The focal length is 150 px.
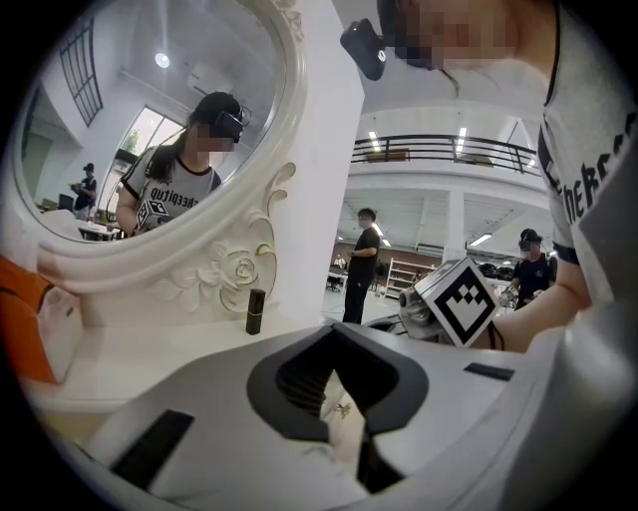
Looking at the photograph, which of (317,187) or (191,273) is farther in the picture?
(317,187)

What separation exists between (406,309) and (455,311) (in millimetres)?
66

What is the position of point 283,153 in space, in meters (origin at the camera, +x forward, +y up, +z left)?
(0.247, 0.189, 0.077)

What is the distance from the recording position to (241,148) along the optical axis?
0.686ft

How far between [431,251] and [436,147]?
102.71 inches

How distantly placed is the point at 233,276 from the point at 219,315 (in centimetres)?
7.5

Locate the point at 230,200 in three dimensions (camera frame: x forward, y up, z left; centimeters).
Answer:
(19.0, 7.8, 13.6)

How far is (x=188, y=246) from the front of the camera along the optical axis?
0.510 ft

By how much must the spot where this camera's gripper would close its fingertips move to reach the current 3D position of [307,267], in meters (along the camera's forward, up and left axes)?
(0.347, 0.010, 0.061)

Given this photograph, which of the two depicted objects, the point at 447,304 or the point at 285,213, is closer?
the point at 447,304

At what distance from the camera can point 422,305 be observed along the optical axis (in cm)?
14.6

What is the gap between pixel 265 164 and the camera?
22.2cm

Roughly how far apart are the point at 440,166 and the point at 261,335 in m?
3.140

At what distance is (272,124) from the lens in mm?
220

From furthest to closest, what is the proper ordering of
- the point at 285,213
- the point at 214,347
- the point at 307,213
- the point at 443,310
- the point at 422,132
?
the point at 422,132 > the point at 307,213 > the point at 285,213 > the point at 214,347 > the point at 443,310

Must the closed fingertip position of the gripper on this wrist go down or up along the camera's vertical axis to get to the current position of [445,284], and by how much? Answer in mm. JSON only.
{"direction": "up", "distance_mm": 24}

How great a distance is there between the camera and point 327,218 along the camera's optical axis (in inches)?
20.37

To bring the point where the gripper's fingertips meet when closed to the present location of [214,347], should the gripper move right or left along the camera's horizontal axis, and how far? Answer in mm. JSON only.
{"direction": "left", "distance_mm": 162}

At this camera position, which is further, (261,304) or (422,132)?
(422,132)

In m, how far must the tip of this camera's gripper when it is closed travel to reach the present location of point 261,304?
0.164

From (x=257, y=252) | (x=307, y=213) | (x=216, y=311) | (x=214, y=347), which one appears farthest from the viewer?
(x=307, y=213)

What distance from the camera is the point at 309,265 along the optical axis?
46.4cm

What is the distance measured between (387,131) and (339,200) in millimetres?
2913

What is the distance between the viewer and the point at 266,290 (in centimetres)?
30.1

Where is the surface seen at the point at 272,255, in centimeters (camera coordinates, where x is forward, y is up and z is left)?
(29.4, -0.5, 10.5)

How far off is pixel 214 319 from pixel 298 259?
252 mm

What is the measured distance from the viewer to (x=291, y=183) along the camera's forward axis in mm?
336
